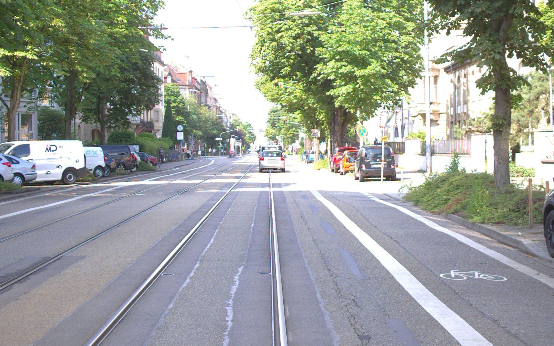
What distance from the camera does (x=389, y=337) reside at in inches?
337

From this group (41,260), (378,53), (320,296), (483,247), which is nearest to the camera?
(320,296)

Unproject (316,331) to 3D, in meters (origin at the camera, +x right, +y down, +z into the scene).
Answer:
(0.34, 1.36, 8.80)

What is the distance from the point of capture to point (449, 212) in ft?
80.1

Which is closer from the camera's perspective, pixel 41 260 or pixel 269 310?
pixel 269 310

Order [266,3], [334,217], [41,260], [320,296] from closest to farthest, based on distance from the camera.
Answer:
[320,296], [41,260], [334,217], [266,3]

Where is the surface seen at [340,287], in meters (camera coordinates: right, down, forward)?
(0.74, 1.32, 11.74)

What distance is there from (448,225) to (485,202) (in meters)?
1.31

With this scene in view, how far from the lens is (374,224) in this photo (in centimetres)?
2204

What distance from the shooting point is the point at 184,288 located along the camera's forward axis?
38.1ft

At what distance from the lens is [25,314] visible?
31.7 ft

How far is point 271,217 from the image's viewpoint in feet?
76.8

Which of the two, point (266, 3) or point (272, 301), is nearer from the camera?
point (272, 301)

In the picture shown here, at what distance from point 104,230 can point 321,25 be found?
157ft

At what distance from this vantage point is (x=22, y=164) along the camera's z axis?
38.5m

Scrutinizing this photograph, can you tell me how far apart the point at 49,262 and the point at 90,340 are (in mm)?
6175

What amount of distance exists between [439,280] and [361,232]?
22.6 feet

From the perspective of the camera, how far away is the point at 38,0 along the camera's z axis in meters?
30.4

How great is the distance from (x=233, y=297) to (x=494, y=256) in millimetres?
6371

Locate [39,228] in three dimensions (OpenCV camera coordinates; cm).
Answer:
(-487, 112, 2084)

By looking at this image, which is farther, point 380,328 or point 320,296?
point 320,296

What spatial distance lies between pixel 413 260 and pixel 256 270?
275cm

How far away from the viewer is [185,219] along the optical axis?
23.1m
